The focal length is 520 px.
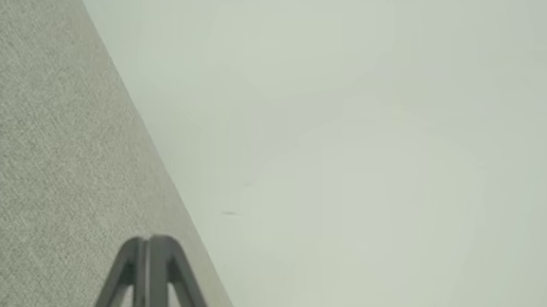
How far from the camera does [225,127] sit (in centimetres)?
62.0

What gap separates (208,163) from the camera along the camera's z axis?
63.4 centimetres

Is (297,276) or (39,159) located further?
(297,276)

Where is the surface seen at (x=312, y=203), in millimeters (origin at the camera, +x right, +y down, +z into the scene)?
(46, 64, 673)

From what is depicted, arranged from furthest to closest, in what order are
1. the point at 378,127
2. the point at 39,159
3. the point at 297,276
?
the point at 297,276 > the point at 378,127 > the point at 39,159

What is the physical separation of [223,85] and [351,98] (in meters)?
0.144

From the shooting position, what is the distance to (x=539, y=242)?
738 millimetres

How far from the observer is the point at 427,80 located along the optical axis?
0.636m

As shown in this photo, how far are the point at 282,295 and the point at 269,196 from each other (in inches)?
6.18

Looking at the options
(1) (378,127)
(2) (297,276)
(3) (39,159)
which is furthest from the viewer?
(2) (297,276)

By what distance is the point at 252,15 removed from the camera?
57.9 cm

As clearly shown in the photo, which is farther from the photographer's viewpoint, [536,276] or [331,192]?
[536,276]

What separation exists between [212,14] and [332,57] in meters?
0.138

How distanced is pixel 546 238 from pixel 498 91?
8.55 inches

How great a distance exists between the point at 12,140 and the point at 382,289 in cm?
59.5

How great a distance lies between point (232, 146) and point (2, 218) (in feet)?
1.376

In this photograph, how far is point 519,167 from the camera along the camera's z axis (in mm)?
693

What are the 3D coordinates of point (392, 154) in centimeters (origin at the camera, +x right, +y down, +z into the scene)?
(13.4, 0.4, 66.3)

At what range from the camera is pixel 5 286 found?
0.666ft

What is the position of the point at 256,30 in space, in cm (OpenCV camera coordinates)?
(-2.1, -12.9, 58.6)

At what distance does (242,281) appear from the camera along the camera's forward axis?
70.3 cm

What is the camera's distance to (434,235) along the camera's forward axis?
713 millimetres
